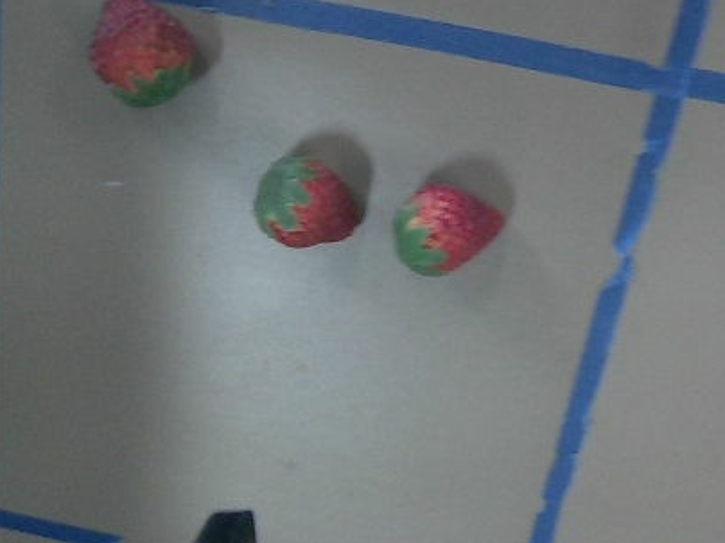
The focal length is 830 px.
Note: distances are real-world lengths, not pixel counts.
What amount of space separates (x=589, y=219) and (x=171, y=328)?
0.17 meters

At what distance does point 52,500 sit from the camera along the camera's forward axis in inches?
14.87

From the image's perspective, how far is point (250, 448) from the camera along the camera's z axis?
13.75 inches

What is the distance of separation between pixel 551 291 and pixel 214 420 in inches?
5.76

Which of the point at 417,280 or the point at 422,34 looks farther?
the point at 417,280

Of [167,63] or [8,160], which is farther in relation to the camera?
[8,160]

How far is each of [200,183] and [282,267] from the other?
43 millimetres

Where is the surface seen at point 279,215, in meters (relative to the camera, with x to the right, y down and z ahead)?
(-0.027, -0.018, 0.278)

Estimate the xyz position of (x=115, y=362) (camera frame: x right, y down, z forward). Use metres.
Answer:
(-0.098, 0.036, 0.346)

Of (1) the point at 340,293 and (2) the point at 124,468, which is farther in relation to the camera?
(2) the point at 124,468

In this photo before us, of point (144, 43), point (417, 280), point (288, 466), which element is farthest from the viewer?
point (288, 466)

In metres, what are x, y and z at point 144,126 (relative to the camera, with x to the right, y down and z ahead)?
(-0.078, -0.053, 0.307)

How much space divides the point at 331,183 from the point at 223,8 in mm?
71

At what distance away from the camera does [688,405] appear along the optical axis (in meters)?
0.31

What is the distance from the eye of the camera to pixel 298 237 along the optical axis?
0.924 ft

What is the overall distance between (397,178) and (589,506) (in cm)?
15.3

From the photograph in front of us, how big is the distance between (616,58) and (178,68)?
0.475 feet

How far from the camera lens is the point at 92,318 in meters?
0.34

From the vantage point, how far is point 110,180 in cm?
31.7

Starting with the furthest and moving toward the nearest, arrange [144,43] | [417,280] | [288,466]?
[288,466] > [417,280] > [144,43]

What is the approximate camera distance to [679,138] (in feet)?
0.90

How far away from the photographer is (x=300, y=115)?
0.29 meters

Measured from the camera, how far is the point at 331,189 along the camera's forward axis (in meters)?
0.28
